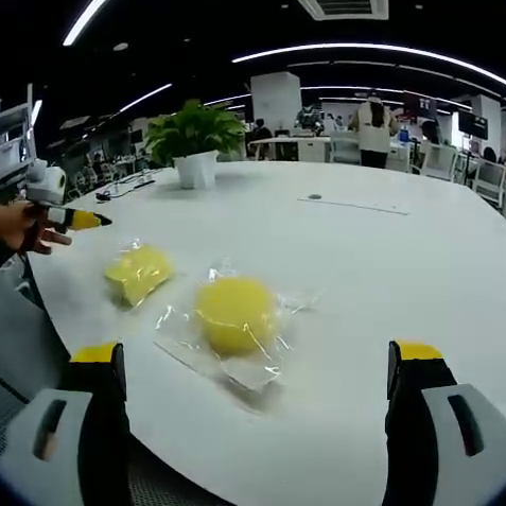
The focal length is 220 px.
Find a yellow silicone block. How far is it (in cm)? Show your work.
Pixel: (234, 307)
Opposite edges: (197, 316), (274, 316)
Span in the image = 274 - 197 = 77 px
Real span ≈ 7.3 cm
Depth = focal length * real span / span in the image = 220 * 7.3 / 77 = 20.9 cm
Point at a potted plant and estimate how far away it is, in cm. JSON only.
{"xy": [185, 140], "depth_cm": 67.9}
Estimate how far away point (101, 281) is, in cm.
32.4
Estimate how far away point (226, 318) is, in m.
0.193
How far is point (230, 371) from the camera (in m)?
0.183
